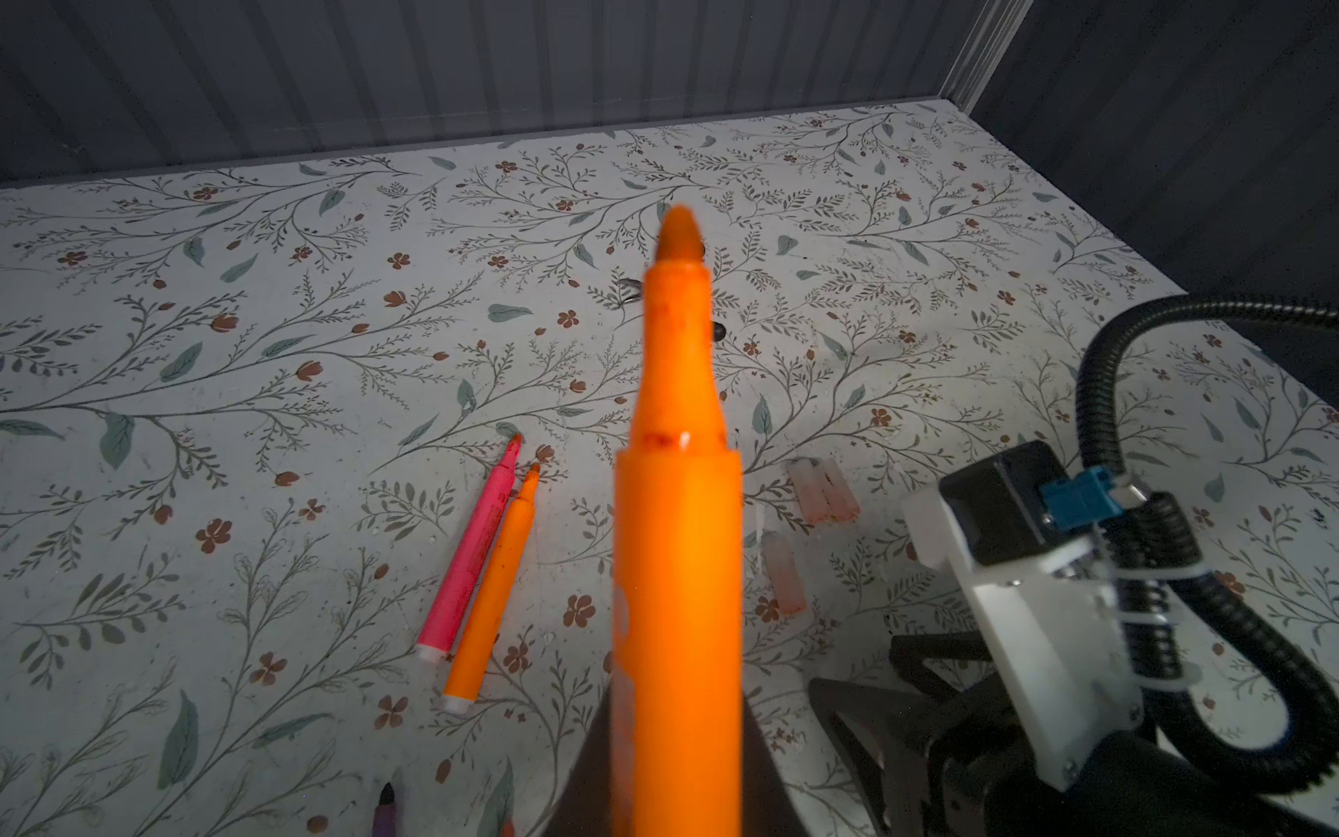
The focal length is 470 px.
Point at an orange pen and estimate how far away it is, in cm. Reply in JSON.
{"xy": [676, 722], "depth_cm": 5.0}
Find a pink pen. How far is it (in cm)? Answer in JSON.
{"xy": [467, 562], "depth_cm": 24.6}
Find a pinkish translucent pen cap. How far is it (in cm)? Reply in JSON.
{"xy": [778, 559], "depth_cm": 27.4}
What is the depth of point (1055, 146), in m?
0.61
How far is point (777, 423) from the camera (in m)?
0.33
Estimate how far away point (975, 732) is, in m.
0.16
